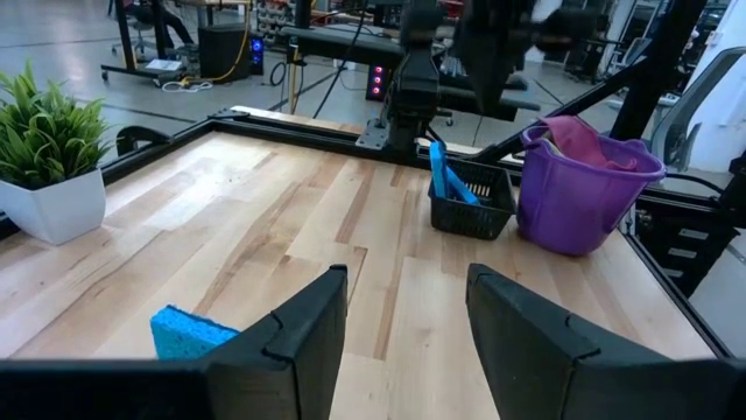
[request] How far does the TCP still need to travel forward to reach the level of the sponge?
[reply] 10.0 cm
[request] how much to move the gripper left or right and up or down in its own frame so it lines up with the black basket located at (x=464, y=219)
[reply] Right 10.2 cm, down 12.0 cm
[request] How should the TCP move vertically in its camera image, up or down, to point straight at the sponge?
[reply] Down
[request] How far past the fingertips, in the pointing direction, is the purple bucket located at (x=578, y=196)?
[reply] 31.9 cm
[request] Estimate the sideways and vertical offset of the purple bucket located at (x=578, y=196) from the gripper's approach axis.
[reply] Right 22.2 cm, down 7.5 cm
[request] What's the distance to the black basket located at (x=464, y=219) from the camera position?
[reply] 49.0 cm
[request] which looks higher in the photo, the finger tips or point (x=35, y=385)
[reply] The finger tips
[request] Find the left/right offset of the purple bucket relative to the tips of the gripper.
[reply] Right 22.2 cm
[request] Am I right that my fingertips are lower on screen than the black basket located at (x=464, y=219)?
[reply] Yes
